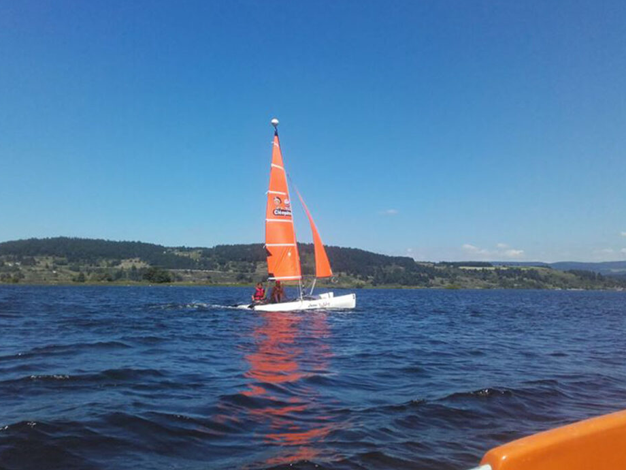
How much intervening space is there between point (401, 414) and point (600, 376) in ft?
26.1

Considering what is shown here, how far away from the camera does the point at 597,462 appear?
11.9ft

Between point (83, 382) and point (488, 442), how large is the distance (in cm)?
861

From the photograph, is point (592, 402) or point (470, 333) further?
point (470, 333)

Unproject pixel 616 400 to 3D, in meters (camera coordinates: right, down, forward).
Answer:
(6.60, 3.59, 11.20)

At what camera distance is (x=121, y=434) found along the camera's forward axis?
7.74 m

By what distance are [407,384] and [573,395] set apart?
366cm

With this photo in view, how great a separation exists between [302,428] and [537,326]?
1092 inches

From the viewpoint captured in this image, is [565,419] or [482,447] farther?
[565,419]

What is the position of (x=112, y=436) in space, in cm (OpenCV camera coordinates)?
(-299, 301, 760)

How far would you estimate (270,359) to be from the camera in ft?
51.4

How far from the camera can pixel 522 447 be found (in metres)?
3.29

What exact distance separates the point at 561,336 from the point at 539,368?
12.4 meters

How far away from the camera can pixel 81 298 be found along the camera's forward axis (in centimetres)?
6241

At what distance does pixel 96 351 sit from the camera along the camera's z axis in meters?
16.5

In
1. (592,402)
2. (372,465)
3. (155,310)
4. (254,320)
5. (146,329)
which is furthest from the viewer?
(155,310)

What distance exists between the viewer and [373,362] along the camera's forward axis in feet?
51.3

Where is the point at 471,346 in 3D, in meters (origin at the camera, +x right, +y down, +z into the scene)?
(6.35, 4.45, 20.52)

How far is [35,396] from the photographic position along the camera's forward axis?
995 centimetres

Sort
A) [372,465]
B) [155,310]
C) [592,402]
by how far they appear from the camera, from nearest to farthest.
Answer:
[372,465], [592,402], [155,310]

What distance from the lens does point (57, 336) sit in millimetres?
20293

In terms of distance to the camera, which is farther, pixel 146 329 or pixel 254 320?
pixel 254 320

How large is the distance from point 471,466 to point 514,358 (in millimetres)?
11495
